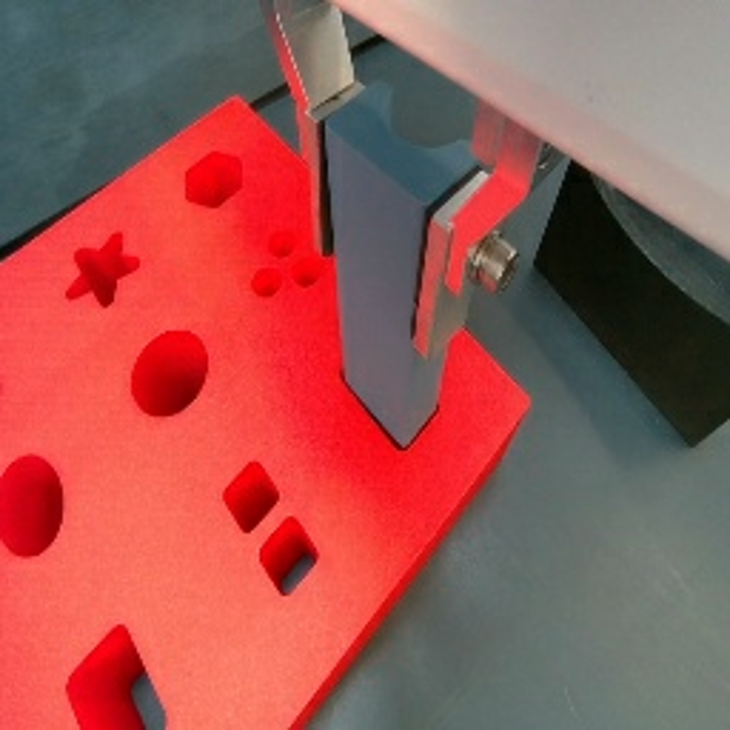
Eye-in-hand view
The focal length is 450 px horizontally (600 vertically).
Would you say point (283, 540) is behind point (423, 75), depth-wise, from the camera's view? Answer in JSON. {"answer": false}
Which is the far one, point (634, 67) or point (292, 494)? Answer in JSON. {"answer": "point (292, 494)"}
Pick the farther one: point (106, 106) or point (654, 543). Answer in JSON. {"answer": "point (106, 106)"}
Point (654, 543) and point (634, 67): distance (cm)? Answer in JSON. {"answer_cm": 21.6}
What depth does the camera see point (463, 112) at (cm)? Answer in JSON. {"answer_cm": 34.7}
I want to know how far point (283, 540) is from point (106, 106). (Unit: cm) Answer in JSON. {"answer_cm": 26.7}
